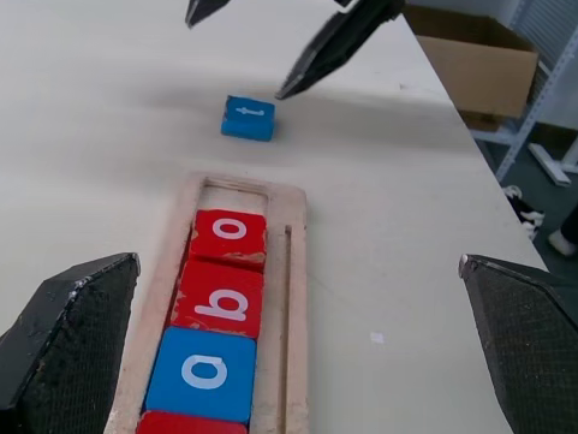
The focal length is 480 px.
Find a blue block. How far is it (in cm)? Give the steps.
Pixel: (202, 378)
Edges: (154, 367), (253, 381)
Size in pixels = sqrt((253 - 154)^2 + (381 - 367)^2) = 100 px
Physical size: about 3.3 cm
Distance = focal length * physical size / size in pixels = 480 * 3.3 / 100 = 15.8 cm
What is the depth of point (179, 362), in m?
0.158
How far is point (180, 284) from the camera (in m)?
0.182
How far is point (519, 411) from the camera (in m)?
0.081
